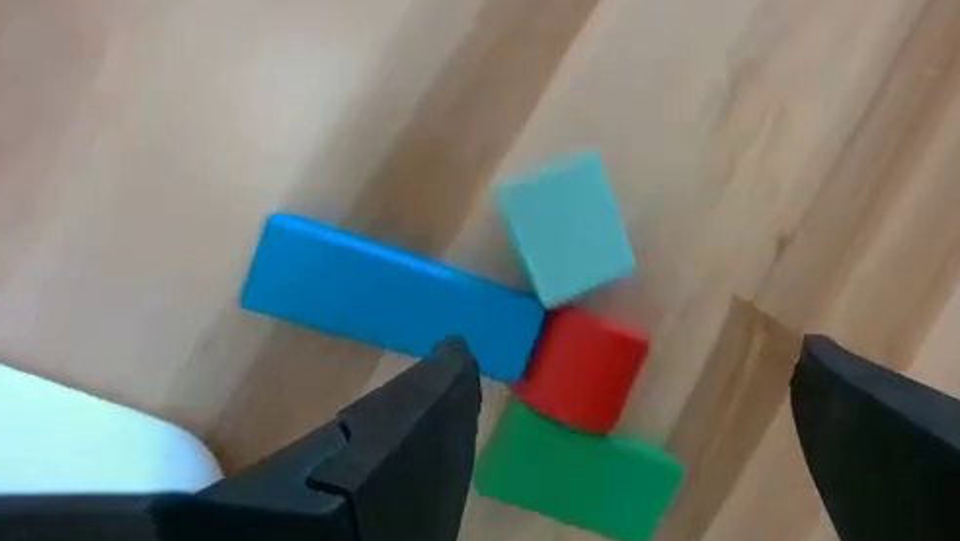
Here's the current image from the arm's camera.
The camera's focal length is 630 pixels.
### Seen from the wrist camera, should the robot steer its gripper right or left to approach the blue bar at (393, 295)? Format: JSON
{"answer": "left"}

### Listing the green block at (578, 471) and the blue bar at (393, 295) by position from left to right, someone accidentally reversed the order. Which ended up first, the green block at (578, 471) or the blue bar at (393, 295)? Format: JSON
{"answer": "the green block"}

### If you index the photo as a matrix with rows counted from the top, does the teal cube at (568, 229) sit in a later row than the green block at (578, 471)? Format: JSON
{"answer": "no"}

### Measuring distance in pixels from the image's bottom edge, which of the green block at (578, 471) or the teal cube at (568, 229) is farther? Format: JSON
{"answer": "the teal cube"}

